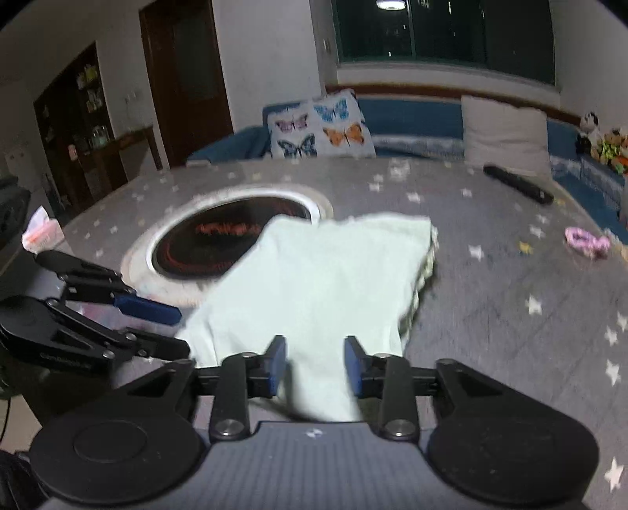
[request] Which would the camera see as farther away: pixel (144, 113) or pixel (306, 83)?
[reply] pixel (144, 113)
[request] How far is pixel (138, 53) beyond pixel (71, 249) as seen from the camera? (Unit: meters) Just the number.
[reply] 1.41
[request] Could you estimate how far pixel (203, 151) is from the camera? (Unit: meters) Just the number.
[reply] 1.55
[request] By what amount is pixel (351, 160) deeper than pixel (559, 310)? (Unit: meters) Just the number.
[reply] 0.39
